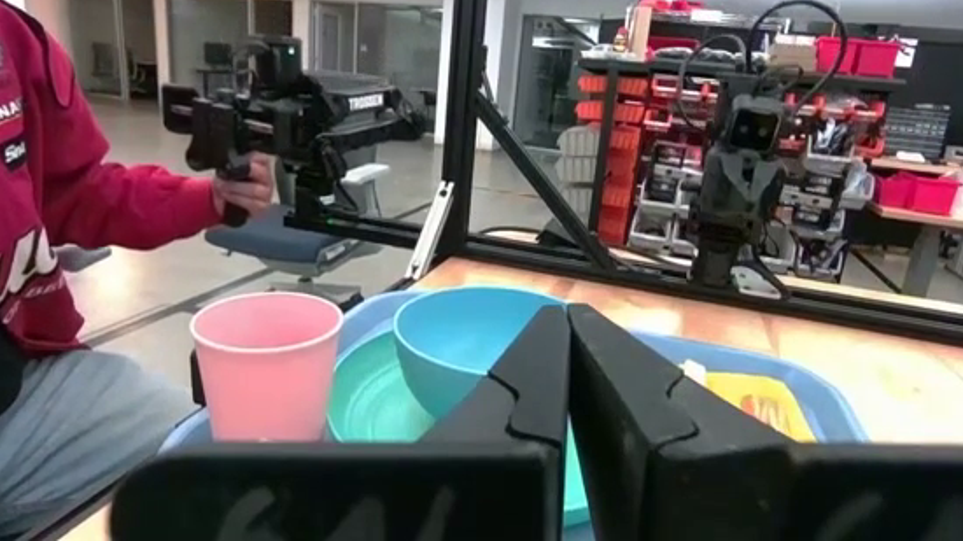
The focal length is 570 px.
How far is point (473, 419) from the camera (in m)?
0.064
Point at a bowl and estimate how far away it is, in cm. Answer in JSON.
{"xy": [459, 324], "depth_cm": 47.7}
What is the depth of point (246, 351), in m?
0.290
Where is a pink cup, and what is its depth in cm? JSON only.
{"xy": [265, 333], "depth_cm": 35.0}
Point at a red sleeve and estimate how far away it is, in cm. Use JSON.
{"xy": [112, 205], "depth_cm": 62.4}
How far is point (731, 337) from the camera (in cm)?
61.7
